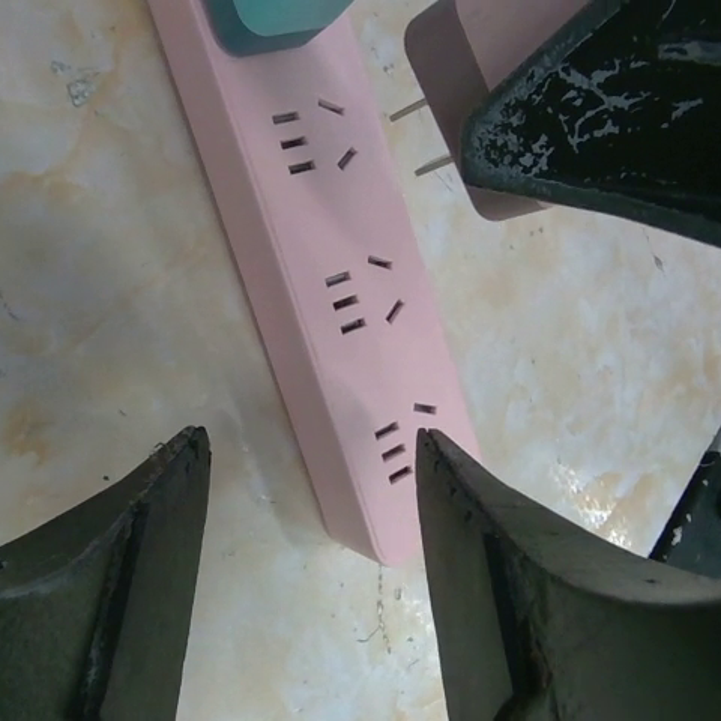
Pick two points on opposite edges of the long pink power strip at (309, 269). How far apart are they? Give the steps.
Physical size ≈ 4.8 cm
Endpoints: (247, 290), (414, 235)
Apparent size = √((414 - 247)² + (290 - 235)²) = 176 px
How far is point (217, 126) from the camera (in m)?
0.161
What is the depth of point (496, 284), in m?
0.234
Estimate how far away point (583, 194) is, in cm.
10.3
